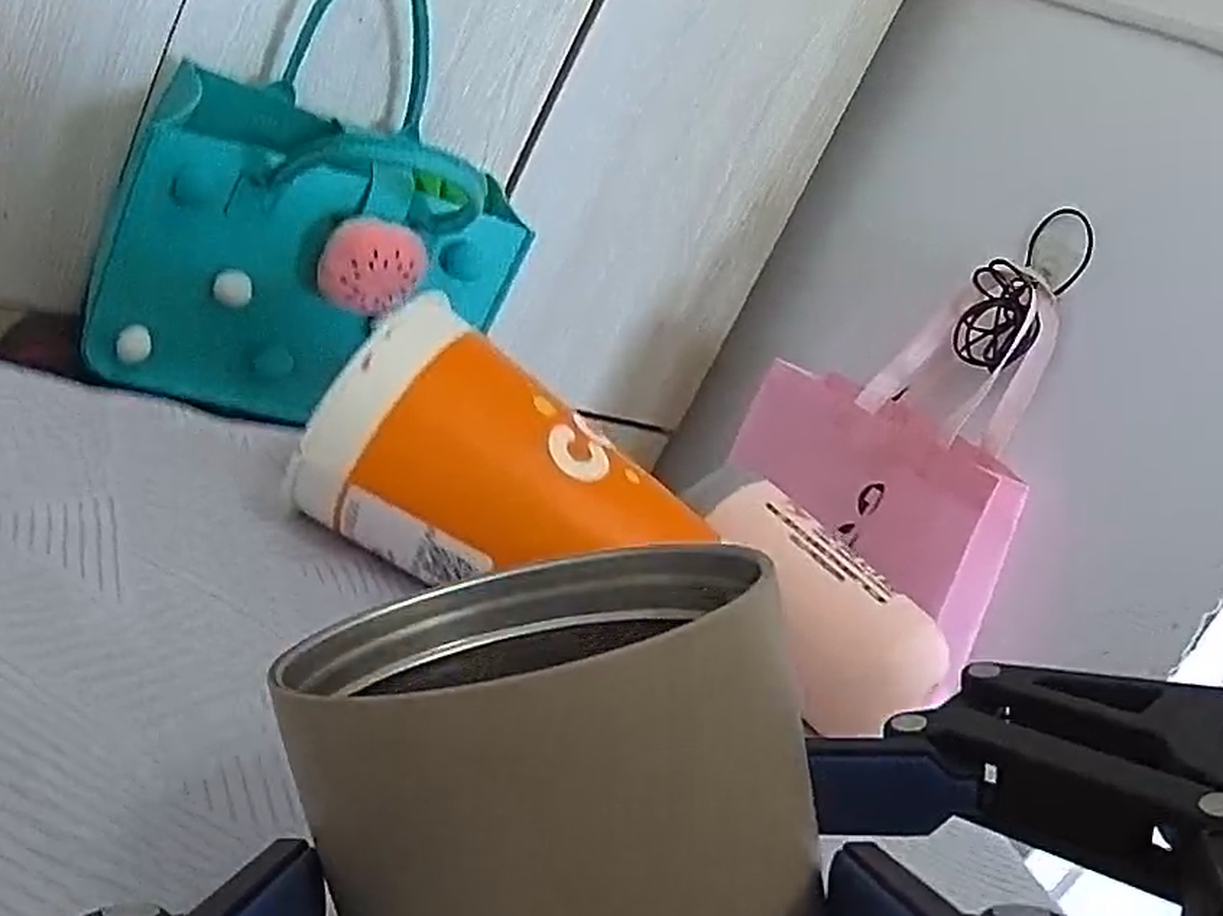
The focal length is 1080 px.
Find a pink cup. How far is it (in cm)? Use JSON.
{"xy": [827, 597], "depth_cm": 37.0}
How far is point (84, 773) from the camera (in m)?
0.21
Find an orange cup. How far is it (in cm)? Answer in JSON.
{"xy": [495, 452], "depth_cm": 31.0}
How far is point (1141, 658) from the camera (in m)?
0.76
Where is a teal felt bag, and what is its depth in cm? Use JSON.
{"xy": [295, 249], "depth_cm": 67.7}
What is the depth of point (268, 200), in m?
0.65
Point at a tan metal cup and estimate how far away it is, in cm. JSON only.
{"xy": [554, 828], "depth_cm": 11.8}
